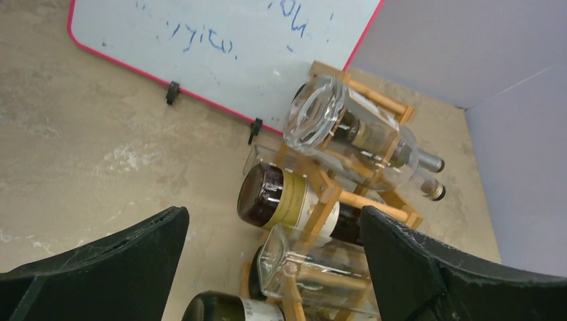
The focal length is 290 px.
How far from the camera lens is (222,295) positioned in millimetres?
267

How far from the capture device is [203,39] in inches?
17.71

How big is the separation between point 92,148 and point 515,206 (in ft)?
3.194

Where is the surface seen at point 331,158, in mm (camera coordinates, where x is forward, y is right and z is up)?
(303, 47, 5)

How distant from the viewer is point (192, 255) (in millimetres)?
428

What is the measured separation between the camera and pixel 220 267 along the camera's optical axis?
43.8cm

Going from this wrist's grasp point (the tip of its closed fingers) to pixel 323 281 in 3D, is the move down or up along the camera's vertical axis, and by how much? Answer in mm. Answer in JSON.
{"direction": "down", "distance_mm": 88}

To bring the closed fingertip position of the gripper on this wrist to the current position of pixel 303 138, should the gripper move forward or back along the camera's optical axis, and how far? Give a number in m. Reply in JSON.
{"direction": "forward", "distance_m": 0.142}

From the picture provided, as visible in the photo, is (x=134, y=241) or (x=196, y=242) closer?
(x=134, y=241)

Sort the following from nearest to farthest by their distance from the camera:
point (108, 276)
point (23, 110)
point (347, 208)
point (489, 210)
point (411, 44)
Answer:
point (108, 276) → point (347, 208) → point (23, 110) → point (411, 44) → point (489, 210)

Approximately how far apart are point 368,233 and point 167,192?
15.03 inches

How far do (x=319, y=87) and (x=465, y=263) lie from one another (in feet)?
0.824

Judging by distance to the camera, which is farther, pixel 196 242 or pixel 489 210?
pixel 489 210

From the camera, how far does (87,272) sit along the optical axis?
73mm

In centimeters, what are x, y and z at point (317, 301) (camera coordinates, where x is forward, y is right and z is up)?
(28.6, 3.0, -13.8)

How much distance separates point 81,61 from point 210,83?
0.202m

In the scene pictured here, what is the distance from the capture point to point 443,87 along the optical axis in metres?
0.828

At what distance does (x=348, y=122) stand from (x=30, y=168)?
1.360 ft

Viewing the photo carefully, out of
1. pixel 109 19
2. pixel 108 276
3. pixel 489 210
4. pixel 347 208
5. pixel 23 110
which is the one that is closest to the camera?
pixel 108 276

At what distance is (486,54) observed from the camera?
706 millimetres

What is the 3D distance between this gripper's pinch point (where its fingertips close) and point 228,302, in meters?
0.161

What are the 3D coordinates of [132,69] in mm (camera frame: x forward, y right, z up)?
(463, -253, 152)

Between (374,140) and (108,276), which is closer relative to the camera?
(108,276)

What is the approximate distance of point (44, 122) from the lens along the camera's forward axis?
15.80 inches

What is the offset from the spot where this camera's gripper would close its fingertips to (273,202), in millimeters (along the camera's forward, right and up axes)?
(162, -8, -18)

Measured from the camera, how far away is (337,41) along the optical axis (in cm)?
46.9

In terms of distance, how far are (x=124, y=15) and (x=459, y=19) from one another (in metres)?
0.649
